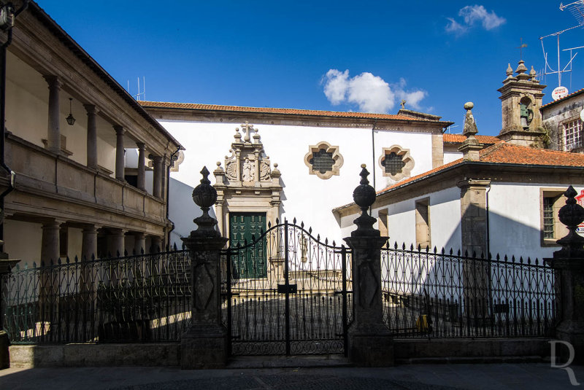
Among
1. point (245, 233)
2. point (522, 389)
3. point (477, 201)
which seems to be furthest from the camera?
point (245, 233)

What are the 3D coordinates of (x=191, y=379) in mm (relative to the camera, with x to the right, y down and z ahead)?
(-1420, 2612, 6352)

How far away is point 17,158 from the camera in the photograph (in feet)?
28.4

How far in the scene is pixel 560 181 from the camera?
1192 cm

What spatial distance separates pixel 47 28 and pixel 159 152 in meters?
8.41

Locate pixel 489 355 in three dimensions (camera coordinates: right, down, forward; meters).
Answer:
(3.20, 2.61, 7.29)

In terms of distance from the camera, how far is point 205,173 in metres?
7.36

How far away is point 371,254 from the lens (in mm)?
7168

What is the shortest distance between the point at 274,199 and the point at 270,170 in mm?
1417

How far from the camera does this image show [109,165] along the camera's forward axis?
1870 cm

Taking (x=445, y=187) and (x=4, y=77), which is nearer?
(x=4, y=77)

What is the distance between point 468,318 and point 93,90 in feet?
35.6

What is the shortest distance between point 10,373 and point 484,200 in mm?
10367

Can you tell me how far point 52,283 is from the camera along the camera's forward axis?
24.6ft

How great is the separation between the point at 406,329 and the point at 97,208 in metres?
8.29

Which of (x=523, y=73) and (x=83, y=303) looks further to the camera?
(x=523, y=73)

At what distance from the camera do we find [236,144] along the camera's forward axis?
20031 millimetres

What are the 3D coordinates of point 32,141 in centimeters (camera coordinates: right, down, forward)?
(-732, -152, 1266)

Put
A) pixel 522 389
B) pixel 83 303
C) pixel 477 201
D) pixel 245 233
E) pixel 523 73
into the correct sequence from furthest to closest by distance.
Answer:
pixel 523 73 → pixel 245 233 → pixel 477 201 → pixel 83 303 → pixel 522 389

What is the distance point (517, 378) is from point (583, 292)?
197cm

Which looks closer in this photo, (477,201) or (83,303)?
(83,303)

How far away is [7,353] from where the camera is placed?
6969 mm

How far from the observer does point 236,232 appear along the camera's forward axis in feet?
66.2
